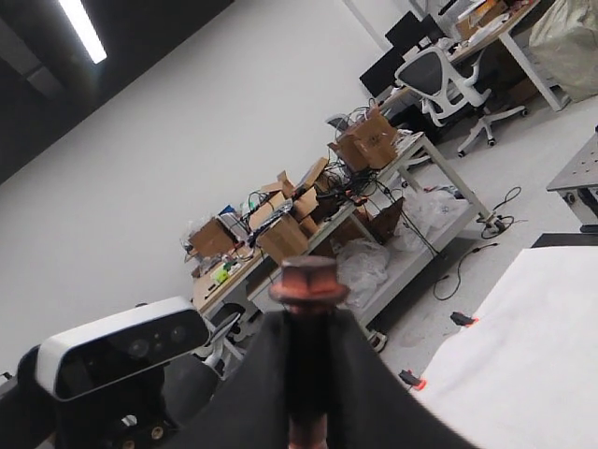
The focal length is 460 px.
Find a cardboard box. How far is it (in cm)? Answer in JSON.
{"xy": [283, 240], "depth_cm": 240.9}
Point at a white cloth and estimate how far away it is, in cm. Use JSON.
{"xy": [514, 385], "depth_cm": 55.0}
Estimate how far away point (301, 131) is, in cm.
407.6
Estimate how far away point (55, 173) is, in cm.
366.9
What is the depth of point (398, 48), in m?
4.234
